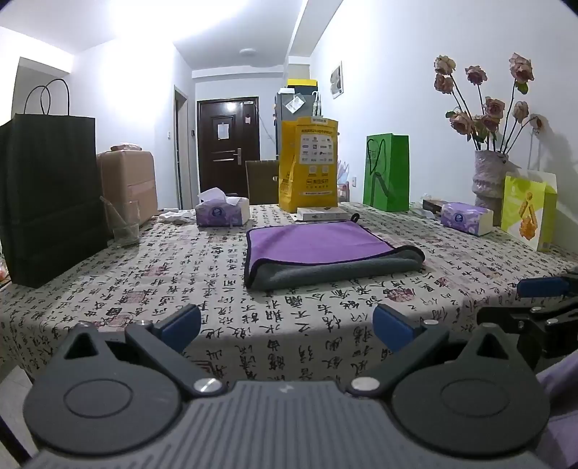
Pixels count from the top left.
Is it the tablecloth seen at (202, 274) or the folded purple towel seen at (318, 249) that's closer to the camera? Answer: tablecloth
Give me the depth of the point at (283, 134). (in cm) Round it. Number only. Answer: 84
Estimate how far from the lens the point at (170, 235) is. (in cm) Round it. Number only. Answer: 65
